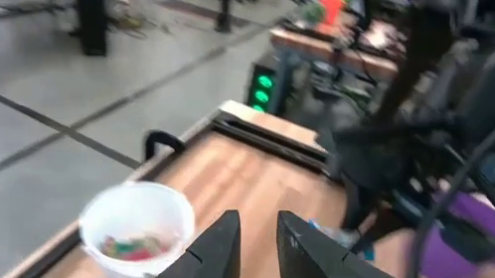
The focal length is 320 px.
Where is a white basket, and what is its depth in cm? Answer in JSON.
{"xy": [139, 233], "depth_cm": 50.9}
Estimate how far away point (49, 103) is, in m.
2.447
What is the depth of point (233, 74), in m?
3.378
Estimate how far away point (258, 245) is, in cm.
58.0
